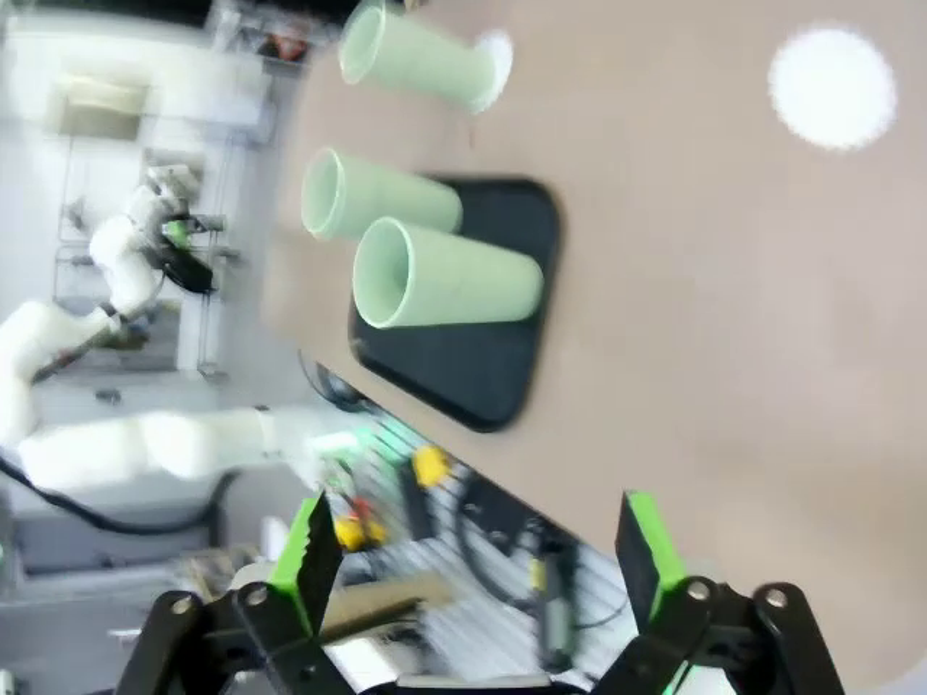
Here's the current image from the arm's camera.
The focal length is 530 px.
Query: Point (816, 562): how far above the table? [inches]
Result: 0.0 inches
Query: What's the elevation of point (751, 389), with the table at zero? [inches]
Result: 0.0 inches
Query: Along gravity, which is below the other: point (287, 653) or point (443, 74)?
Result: point (443, 74)
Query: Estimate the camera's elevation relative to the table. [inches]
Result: 15.2 inches
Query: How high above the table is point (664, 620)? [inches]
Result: 11.9 inches
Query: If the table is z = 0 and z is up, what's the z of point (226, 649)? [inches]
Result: 14.3 inches
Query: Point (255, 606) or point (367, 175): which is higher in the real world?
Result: point (255, 606)
